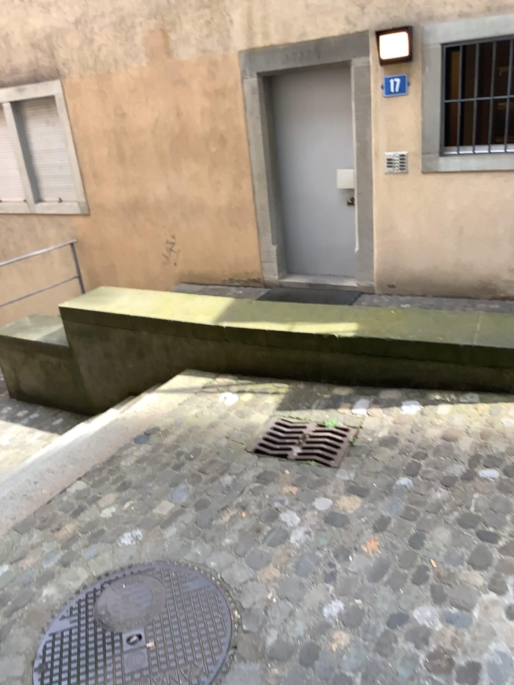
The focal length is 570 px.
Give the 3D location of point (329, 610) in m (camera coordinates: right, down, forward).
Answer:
(0.26, 0.96, 2.00)

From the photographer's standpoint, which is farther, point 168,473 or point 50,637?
point 168,473

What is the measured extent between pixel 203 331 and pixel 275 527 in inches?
68.0

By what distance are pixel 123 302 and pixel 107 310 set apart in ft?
0.51

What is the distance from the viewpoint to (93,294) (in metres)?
4.61

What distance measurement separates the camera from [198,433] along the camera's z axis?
10.6ft

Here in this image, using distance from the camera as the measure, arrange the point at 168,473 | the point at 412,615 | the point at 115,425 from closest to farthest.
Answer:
the point at 412,615 → the point at 168,473 → the point at 115,425

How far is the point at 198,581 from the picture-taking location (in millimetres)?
2205

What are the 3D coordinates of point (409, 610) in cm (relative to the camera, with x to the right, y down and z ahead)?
(53, 94, 196)

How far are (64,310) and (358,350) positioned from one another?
2.41 m

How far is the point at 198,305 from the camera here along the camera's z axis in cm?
413

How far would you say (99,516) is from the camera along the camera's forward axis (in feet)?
8.65

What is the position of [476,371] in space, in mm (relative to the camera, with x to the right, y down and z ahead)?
(1218, 204, 3160)

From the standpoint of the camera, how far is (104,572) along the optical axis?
231 cm

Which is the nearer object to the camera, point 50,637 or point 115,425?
point 50,637

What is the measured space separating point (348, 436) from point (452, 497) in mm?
708

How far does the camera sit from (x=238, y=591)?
2.13m

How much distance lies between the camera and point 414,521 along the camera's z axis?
2357 millimetres

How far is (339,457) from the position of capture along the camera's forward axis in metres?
2.88

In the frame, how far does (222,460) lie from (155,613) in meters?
0.97

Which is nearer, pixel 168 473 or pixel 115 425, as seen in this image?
pixel 168 473

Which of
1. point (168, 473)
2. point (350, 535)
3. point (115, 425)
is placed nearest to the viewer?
point (350, 535)

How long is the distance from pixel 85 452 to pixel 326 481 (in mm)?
1332
